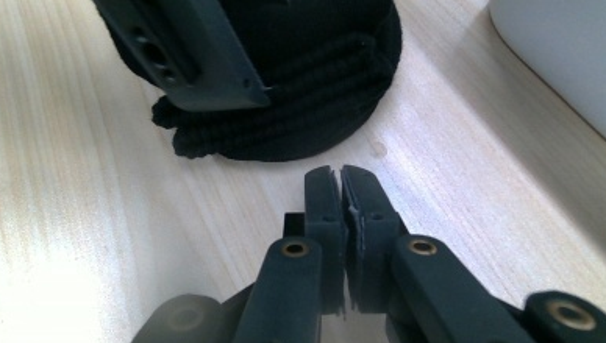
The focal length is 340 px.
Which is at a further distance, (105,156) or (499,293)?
(105,156)

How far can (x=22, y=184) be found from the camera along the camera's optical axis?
13.2cm

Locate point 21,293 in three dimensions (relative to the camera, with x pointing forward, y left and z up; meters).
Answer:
(0.116, 0.096, -0.042)

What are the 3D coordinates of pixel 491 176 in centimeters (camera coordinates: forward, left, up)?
(11.3, -6.3, -0.2)

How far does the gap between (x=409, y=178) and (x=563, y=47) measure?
0.063m

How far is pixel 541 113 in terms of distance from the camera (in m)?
0.119

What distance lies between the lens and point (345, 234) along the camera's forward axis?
0.076 metres

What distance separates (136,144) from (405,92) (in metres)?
0.106

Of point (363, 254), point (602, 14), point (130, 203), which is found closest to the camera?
point (363, 254)

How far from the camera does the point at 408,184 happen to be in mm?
115

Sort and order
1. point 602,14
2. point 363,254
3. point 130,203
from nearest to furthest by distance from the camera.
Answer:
point 363,254, point 602,14, point 130,203

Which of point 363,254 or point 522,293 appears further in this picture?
point 522,293

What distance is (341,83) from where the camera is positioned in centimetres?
10.9

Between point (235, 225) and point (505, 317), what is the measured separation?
0.087 metres

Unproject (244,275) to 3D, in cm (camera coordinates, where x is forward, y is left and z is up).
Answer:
(11.1, 1.9, -3.4)

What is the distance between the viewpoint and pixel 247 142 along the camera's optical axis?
116 millimetres

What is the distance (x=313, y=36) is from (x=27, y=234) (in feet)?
0.405

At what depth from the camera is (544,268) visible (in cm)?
10.1

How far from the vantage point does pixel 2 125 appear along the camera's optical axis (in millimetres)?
145

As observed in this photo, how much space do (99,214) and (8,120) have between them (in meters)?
0.067

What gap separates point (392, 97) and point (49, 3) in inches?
6.91

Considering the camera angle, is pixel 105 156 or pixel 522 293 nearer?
pixel 522 293

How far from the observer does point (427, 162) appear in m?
0.117
